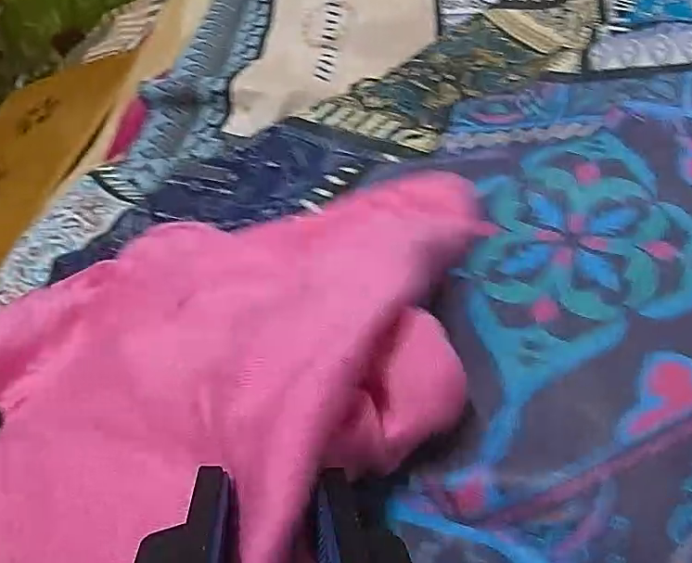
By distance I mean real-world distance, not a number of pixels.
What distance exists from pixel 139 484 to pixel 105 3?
159.3cm

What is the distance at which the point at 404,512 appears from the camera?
149 millimetres

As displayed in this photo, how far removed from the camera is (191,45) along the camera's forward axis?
0.51 m

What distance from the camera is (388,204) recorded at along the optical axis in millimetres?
213

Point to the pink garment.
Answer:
(171, 365)

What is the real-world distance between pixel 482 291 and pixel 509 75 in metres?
0.20

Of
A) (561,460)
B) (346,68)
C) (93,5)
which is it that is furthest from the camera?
(93,5)

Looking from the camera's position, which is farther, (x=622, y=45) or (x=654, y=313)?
(x=622, y=45)

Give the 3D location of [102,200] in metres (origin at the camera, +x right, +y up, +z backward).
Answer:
(-0.175, 0.062, -0.390)

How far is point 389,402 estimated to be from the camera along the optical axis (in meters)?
0.14

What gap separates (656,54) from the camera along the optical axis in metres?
0.24

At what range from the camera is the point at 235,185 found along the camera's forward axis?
1.056 ft

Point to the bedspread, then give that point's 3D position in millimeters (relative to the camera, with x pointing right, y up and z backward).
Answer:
(653, 291), at (93, -1, -156)

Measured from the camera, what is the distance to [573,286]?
166mm

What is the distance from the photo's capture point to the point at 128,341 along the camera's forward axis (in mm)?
196

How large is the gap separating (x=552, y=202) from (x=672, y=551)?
0.393 ft

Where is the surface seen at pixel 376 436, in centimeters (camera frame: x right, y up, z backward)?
(0.8, -3.8, -13.9)

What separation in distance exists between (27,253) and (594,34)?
39.0cm

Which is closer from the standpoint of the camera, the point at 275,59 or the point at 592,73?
the point at 592,73
